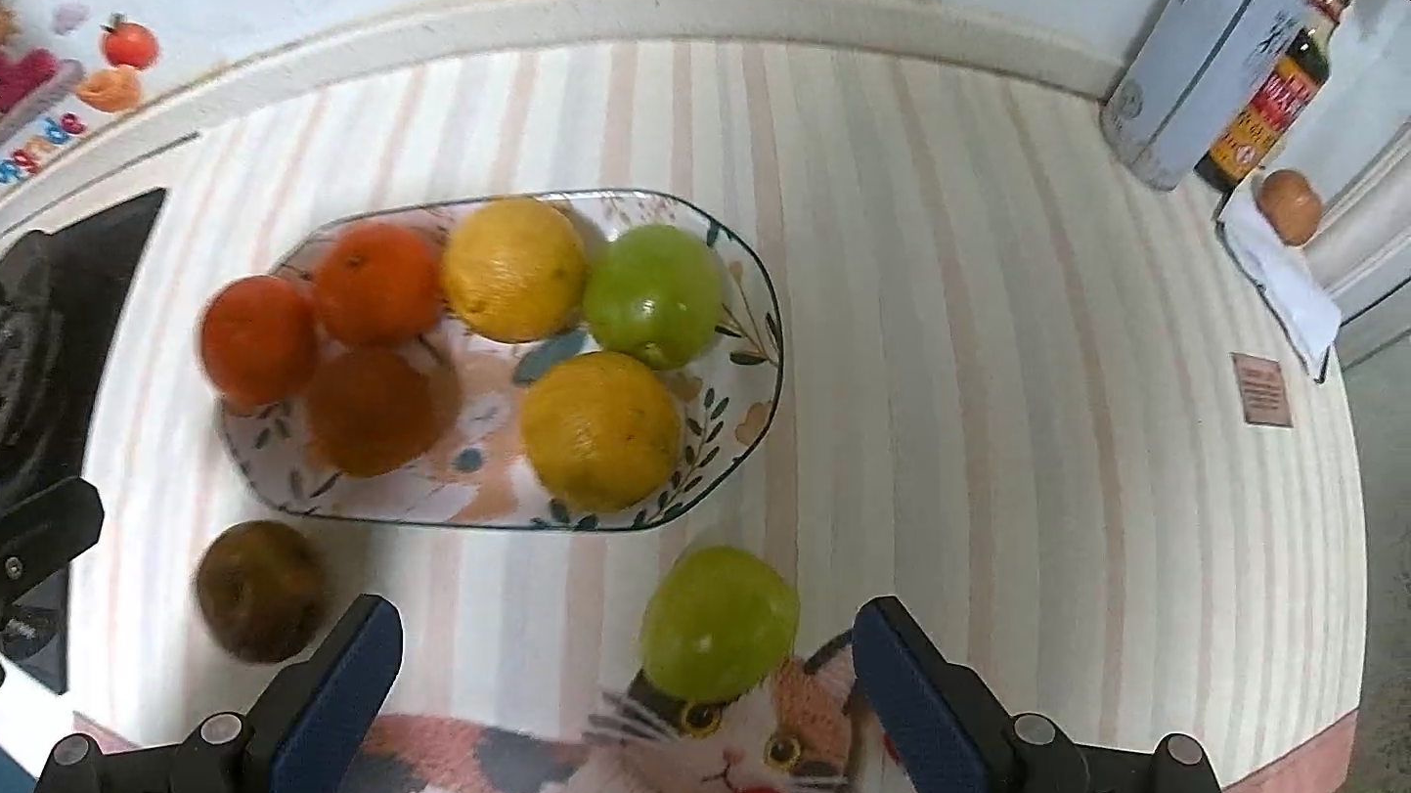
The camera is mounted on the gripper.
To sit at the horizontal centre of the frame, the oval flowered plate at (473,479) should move right.
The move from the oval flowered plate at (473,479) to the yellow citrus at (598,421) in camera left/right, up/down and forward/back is 5.7 cm right, 2.4 cm up and 5.0 cm back.
